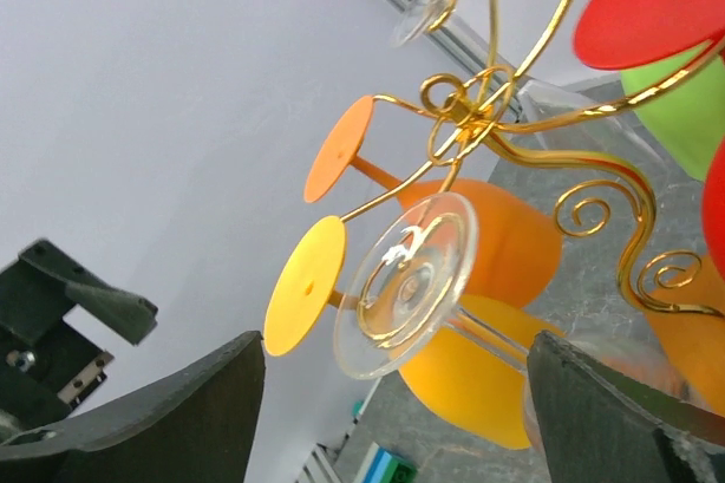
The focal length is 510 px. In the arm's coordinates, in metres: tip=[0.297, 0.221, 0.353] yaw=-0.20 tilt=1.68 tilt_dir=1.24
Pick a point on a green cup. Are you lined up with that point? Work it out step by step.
Green cup: pixel (686, 118)
Spot straight below the gripper: (410, 348)
Error right in the image: about 0.099 m
Error up in the image: about 0.135 m
Image right, in the arm's axes = (cos(yaw), sin(yaw)) = (cos(-0.20), sin(-0.20)) = (0.980, -0.199)
Image up, in the arm's axes = (-sin(yaw), cos(yaw)) = (0.199, 0.980)
Move = error right * image right + error up * image up = 0.099 * (0.980, -0.199) + 0.135 * (0.199, 0.980) = (0.124, 0.113) m
Goal = tip + move = (0.297, 0.221) + (0.124, 0.113) = (0.421, 0.334) m
Distance to move = sqrt(0.124^2 + 0.113^2) = 0.168 m
Lined up (within 0.02 m)? 0.168 >= 0.02, so no
